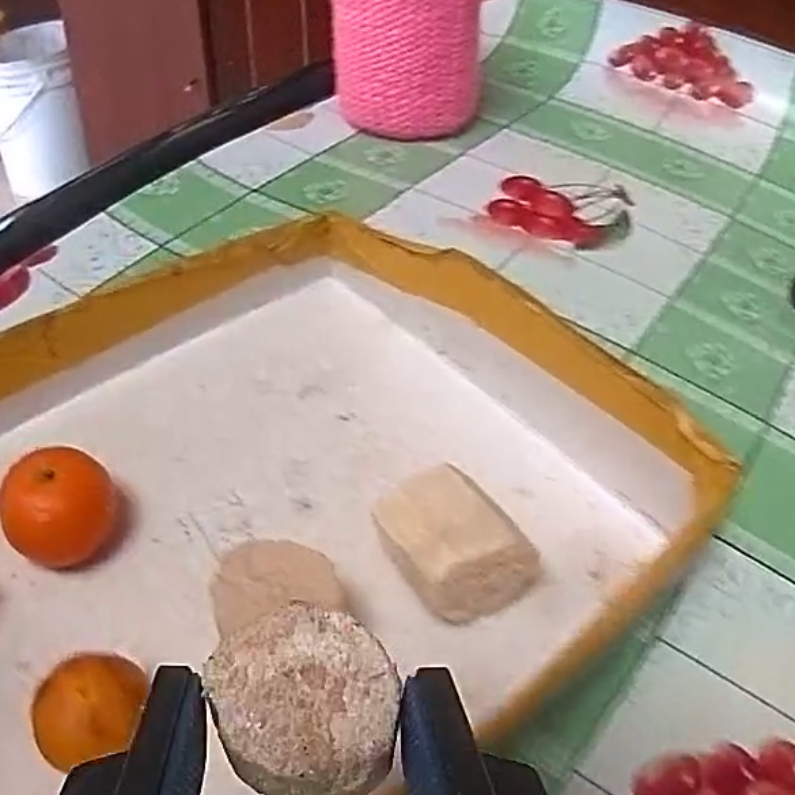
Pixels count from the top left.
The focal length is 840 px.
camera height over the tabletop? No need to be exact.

196 millimetres.

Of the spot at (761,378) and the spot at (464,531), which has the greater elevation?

The spot at (464,531).

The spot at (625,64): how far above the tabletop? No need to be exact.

18 millimetres.

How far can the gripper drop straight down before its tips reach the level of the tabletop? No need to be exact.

75 millimetres.

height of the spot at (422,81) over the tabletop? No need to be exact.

34 millimetres.

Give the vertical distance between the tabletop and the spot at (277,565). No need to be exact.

27 millimetres.

